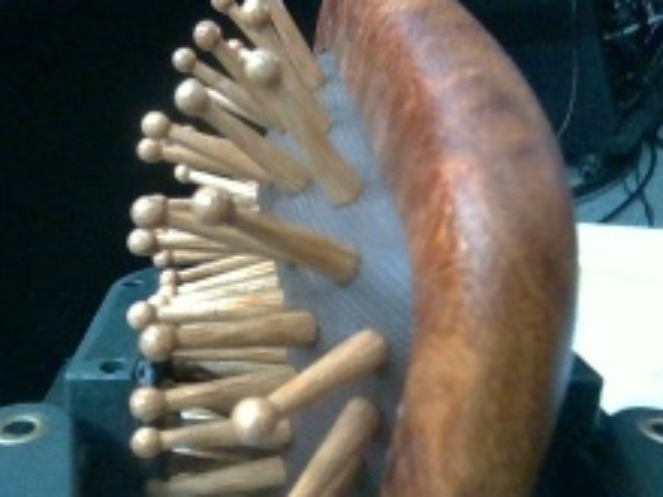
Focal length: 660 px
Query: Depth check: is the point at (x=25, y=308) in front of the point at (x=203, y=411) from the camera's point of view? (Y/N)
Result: N
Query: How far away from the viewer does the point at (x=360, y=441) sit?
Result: Around 79 mm
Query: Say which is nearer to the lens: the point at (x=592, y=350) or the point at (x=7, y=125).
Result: The point at (x=592, y=350)
